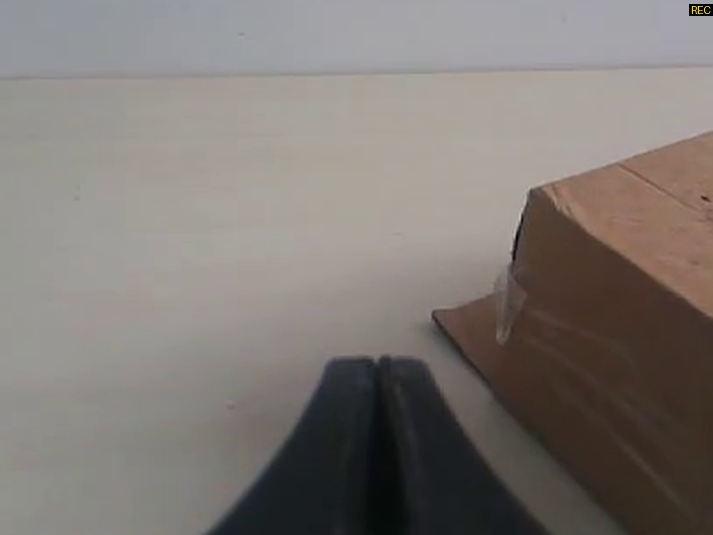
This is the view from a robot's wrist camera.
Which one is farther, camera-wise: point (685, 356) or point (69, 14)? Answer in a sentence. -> Of point (685, 356) and point (69, 14), the one with the larger depth is point (69, 14).
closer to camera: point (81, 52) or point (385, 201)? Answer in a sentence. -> Weighing point (81, 52) against point (385, 201) for camera distance, the nearer is point (385, 201).
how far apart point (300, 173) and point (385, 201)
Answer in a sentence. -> The distance separating point (300, 173) and point (385, 201) is roughly 2.5 in.
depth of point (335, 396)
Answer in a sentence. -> Looking through the camera, point (335, 396) is about 4.1 in away.
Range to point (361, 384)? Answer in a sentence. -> Point (361, 384) appears at a camera distance of 4.2 in.
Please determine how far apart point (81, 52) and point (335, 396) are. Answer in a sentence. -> Between point (81, 52) and point (335, 396), the distance is 24.1 in.
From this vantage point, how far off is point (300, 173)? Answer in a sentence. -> Judging by eye, point (300, 173) is 21.7 in from the camera.
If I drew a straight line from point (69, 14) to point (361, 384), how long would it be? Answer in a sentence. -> distance from point (69, 14) to point (361, 384) is roughly 23.6 in
